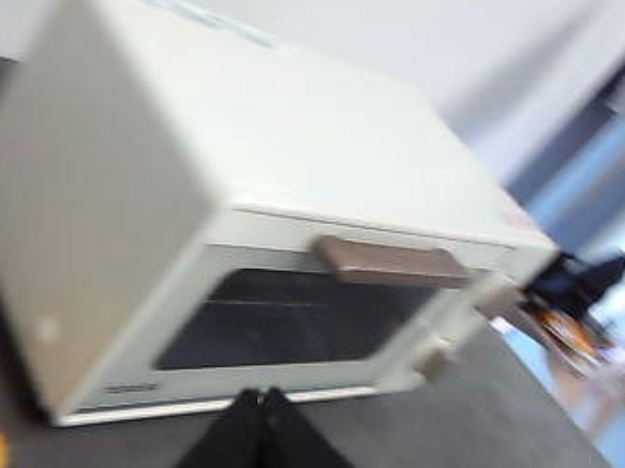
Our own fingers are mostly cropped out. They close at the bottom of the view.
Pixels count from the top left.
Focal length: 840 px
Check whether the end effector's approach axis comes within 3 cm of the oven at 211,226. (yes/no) No.
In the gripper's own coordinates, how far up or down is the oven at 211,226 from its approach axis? Down by 6.3 cm.
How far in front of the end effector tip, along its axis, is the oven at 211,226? Around 28.0 cm.
